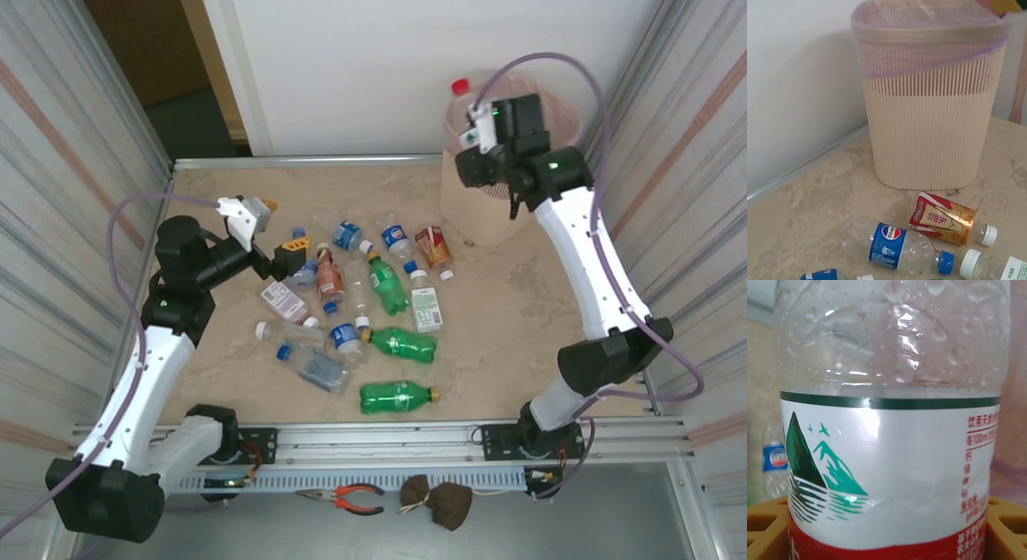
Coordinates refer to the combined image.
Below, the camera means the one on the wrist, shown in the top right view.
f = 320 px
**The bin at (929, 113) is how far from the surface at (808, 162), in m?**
about 0.342 meters

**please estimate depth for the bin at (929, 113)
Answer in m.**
about 0.482 meters

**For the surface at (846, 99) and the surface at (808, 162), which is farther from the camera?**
the surface at (846, 99)

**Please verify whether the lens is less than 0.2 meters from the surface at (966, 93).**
no

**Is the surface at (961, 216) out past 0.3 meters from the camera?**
yes

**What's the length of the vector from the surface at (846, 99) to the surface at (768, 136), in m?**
about 0.227 meters

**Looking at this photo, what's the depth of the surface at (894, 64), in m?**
about 0.450 meters

